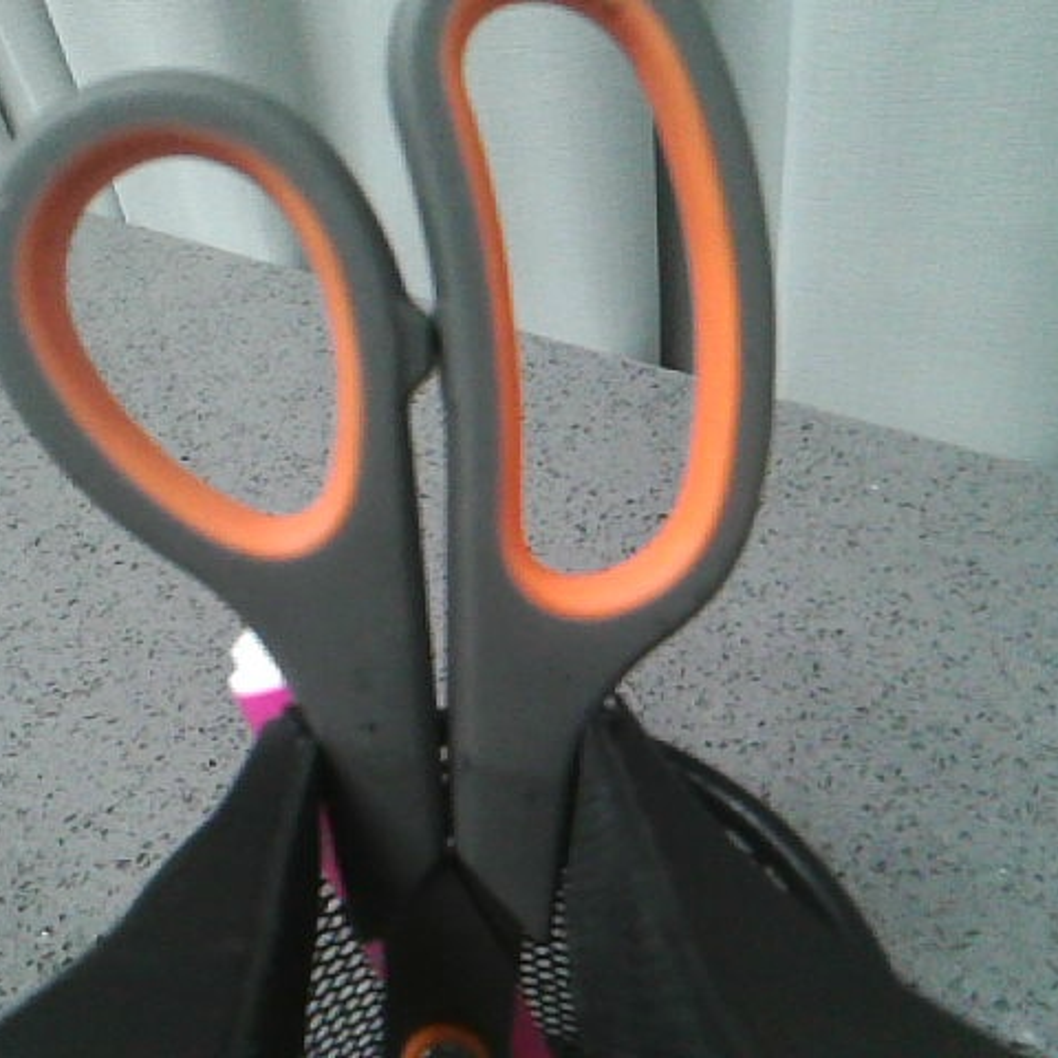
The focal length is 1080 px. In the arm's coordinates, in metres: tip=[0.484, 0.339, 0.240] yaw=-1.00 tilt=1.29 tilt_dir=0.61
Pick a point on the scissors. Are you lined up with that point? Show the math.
Scissors: at (455, 825)
Spot straight below the gripper: (457, 799)
Gap right in the picture ≈ 0.000 m
Gap up in the picture ≈ -0.007 m
Picture right, in the arm's axes = (cos(yaw), sin(yaw)) = (cos(-1.00), sin(-1.00)) = (0.540, -0.841)
Picture up, in the arm's axes = (-sin(yaw), cos(yaw)) = (0.841, 0.540)
Move = gap right × picture right + gap up × picture up = 0.000 × (0.540, -0.841) + (-0.007) × (0.841, 0.540) = (-0.006, -0.004) m
Target = tip + move = (0.484, 0.339) + (-0.006, -0.004) = (0.478, 0.335) m
Length of the move = √((-0.006)² + (-0.004)²) = 0.007 m
Lined up (within 0.02 m)? 0.007 < 0.02, so yes
